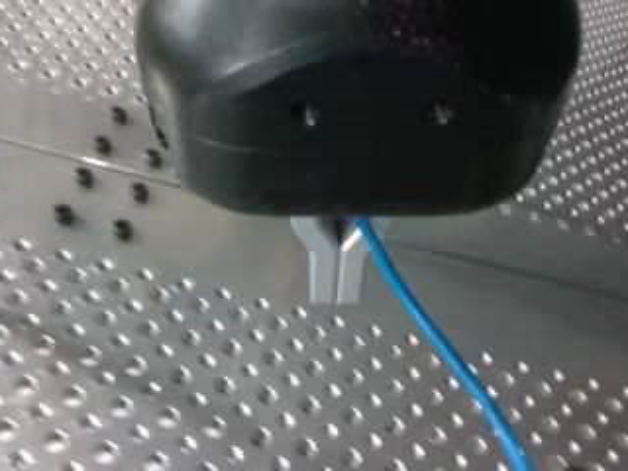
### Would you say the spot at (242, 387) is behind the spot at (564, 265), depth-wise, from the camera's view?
No

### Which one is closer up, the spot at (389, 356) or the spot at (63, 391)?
The spot at (63, 391).

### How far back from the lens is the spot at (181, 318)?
I'd estimate 0.283 meters.

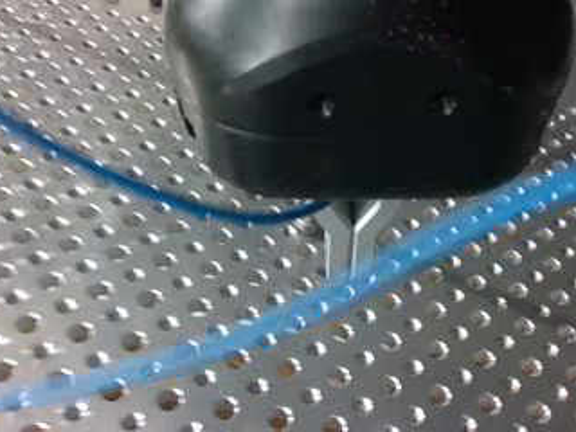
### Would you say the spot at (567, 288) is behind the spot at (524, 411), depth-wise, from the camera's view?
Yes

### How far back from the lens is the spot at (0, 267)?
I'd estimate 0.226 meters.

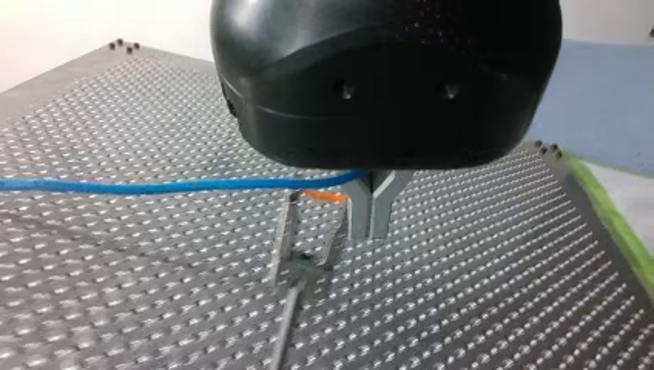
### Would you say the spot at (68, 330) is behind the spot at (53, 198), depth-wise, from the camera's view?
No

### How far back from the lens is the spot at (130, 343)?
I'd estimate 0.320 meters.

